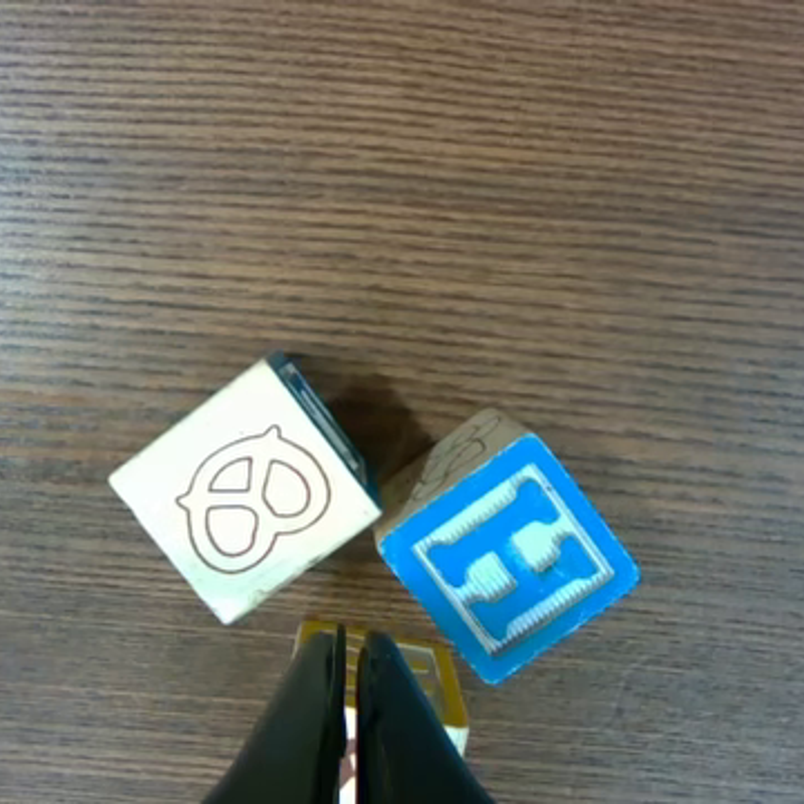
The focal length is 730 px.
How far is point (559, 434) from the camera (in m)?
0.137
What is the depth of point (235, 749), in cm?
14.5
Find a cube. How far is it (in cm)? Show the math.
Position in the image: (249, 494)
Edges: (192, 411), (308, 567)
Size in pixels = √((308 − 192)² + (567 − 411)²) = 194 px
Actual size ≈ 2.9 cm
Depth = focal length × actual size ÷ size in pixels = 730 × 2.9 ÷ 194 = 10.9 cm
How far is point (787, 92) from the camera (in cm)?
13.0
